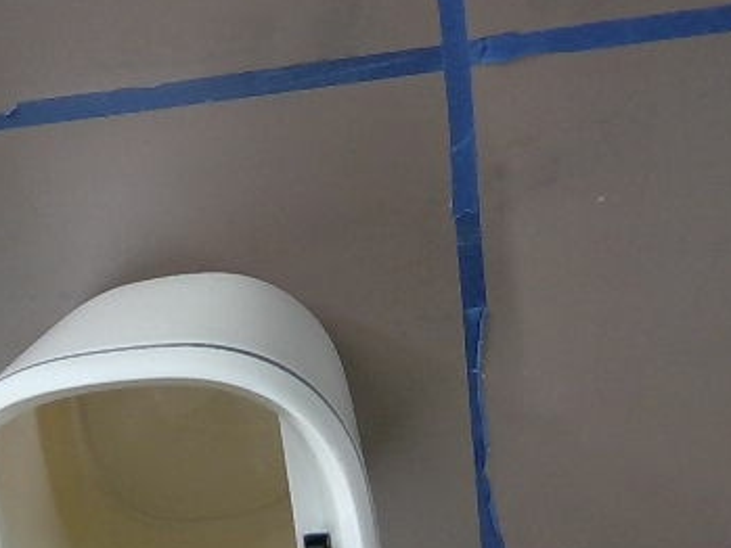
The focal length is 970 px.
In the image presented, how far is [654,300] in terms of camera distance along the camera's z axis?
40.5cm

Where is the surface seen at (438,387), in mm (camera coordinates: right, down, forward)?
(30, 47, 409)

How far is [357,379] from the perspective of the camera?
0.406 meters

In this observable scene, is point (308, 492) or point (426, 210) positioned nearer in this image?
point (308, 492)

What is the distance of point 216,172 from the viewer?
1.253 ft

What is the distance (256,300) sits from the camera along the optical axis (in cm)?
35.4

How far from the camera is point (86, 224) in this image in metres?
0.384

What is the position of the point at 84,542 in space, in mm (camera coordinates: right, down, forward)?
(-113, 109, 384)

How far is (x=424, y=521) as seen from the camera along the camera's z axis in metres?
0.423

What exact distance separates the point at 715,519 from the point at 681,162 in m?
0.155

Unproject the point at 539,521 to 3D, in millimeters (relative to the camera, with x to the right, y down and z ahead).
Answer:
(74, 106, 426)

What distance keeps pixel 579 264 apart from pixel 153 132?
0.585 ft

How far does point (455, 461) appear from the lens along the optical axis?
0.417 metres

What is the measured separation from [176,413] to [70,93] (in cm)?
13.8

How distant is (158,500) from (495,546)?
146 mm

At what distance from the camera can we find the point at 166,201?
0.384 m

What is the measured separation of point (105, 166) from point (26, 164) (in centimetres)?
3.2

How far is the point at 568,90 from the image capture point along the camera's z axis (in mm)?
382

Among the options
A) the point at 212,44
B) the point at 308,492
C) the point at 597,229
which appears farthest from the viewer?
the point at 597,229

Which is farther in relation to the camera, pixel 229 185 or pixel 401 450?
pixel 401 450

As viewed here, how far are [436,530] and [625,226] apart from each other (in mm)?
151

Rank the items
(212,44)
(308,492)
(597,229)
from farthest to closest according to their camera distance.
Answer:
(597,229)
(212,44)
(308,492)
